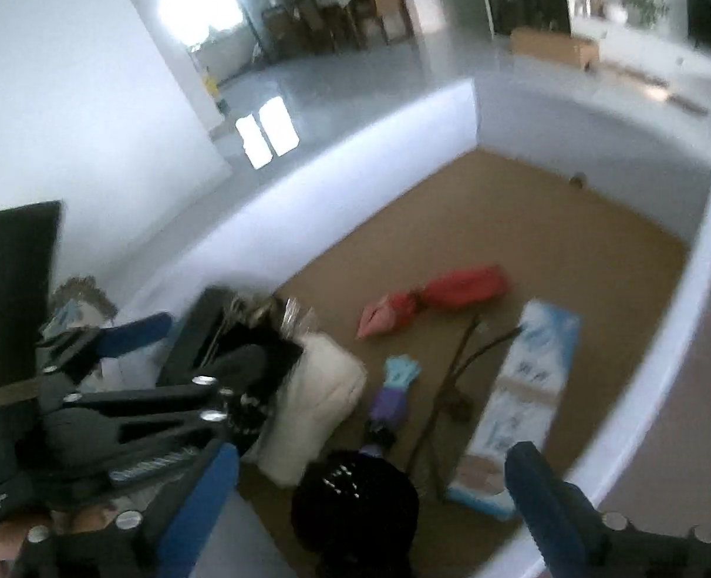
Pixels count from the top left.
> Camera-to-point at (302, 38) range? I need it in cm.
About 295.3 cm
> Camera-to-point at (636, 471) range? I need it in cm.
About 14.0 cm
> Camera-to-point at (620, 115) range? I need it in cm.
About 24.6 cm
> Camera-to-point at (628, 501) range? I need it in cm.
About 13.0 cm
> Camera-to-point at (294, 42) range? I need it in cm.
About 296.8 cm
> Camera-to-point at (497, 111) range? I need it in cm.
About 33.7 cm
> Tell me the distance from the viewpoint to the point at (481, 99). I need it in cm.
About 33.9 cm
